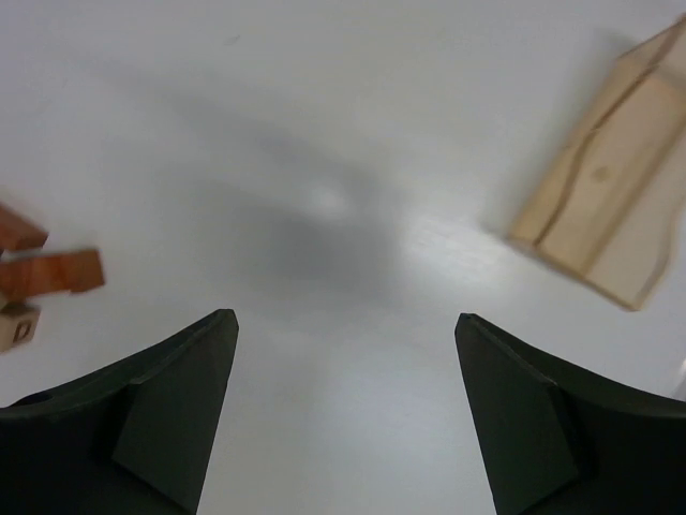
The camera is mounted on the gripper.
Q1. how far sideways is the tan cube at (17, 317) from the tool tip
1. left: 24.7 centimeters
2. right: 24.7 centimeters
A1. 1

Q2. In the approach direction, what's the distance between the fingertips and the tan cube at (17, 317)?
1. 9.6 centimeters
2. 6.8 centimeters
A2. 1

